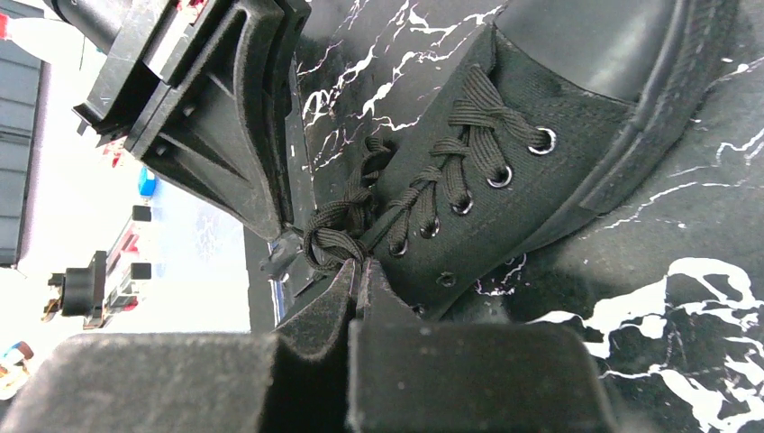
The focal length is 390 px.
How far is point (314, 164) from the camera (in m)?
0.305
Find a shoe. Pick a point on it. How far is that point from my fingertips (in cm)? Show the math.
Where the fingertips would meet: pixel (361, 266), depth: about 14.9 cm
Shoe: pixel (555, 117), depth: about 12.1 cm
Forward = object depth - fingertip depth = 12.1 - 14.9 = -2.8 cm
Right of the fingertips: about 6.1 cm
Down from the fingertips: about -4.9 cm
Straight-line distance = sqrt(forward^2 + right^2 + down^2) = sqrt((-2.8)^2 + 6.1^2 + (-4.9)^2) = 8.3 cm
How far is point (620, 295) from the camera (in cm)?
14.3
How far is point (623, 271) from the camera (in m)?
0.142
